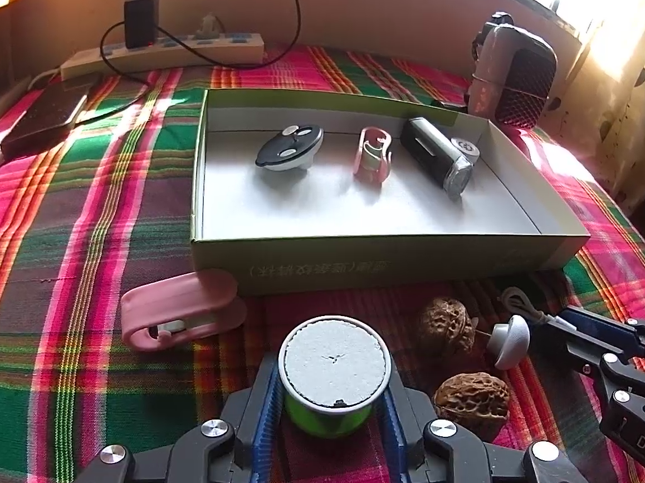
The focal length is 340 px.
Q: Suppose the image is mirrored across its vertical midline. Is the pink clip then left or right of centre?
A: right
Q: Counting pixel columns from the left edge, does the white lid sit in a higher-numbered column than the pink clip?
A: yes
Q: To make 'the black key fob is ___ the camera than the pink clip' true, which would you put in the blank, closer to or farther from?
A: farther from
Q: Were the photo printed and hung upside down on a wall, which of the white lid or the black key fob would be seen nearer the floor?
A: the black key fob
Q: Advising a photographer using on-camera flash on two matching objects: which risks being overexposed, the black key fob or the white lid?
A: the white lid
